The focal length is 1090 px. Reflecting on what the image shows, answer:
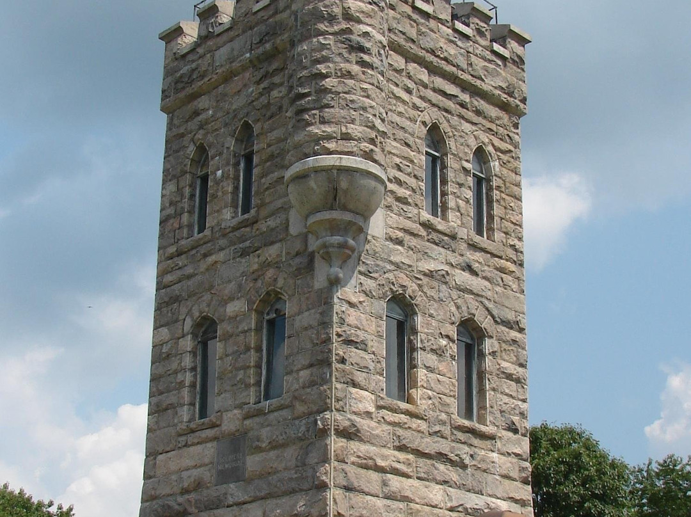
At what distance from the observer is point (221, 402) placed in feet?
48.5

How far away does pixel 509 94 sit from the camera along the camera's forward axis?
17.5m

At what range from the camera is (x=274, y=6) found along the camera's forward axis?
1619 centimetres

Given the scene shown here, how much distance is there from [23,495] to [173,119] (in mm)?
22174

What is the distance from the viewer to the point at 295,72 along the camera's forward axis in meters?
14.8

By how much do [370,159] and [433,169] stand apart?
2173mm

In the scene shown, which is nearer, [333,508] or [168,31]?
[333,508]

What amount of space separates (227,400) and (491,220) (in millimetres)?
4932

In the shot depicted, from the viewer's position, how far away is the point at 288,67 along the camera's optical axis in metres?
15.2

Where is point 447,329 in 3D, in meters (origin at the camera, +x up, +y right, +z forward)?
(-0.97, 1.40, 14.95)

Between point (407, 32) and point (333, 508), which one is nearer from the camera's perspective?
point (333, 508)

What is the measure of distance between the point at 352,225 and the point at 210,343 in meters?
3.13

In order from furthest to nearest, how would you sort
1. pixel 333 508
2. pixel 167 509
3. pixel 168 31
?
pixel 168 31, pixel 167 509, pixel 333 508

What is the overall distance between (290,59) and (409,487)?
602 cm

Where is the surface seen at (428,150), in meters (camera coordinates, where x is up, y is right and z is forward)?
(1.58, 1.22, 16.03)

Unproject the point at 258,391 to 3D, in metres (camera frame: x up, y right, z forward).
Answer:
(-1.76, -1.14, 14.40)

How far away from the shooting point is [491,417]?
1521cm

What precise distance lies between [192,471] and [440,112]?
6308mm

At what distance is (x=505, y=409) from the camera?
15.5 metres

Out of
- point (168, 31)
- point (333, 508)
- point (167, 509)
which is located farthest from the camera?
point (168, 31)

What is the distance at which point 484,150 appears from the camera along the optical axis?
55.4 ft

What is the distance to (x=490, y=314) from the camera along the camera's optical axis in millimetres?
15727
